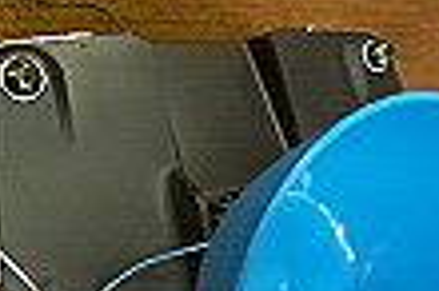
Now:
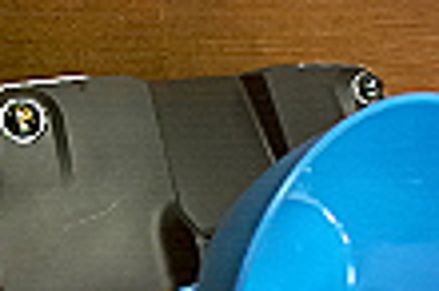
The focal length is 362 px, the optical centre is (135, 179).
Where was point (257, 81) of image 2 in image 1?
[265, 46]
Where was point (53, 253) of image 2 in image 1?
[54, 213]
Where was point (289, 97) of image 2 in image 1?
[297, 63]
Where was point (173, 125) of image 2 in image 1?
[177, 89]
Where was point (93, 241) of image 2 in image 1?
[94, 202]
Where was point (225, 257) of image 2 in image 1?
on the gripper
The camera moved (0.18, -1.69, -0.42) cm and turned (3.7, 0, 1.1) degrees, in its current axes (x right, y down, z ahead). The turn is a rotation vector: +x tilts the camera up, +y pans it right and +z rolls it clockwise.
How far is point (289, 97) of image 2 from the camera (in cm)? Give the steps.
Match in image 1: (297, 63)
Lens distortion: small
With the camera's turn undone = (297, 63) rotated by (-3.7, 0, -1.1) degrees = (292, 85)
Shift in y = 85 − 97 = -12 px
Pixels from centre = 85 − 179 = -94 px
Depth = (focal length × move down − pixels from centre × move ahead) ÷ shift = (362 × (-1.69) − (-94) × (-0.42)) ÷ (-12) = (-611.78 − 39.48) ÷ (-12) = -651.26 ÷ (-12) = 54.3 cm
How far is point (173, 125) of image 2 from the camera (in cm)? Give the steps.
Match in image 1: (177, 89)
Lens distortion: small
With the camera's turn undone = (177, 89) rotated by (-3.7, 0, -1.1) degrees = (175, 113)
Shift in y = 113 − 125 = -12 px
Pixels from centre = 113 − 179 = -66 px
Depth = (focal length × move down − pixels from centre × move ahead) ÷ shift = (362 × (-1.69) − (-66) × (-0.42)) ÷ (-12) = (-611.78 − 27.72) ÷ (-12) = -639.5 ÷ (-12) = 53.3 cm
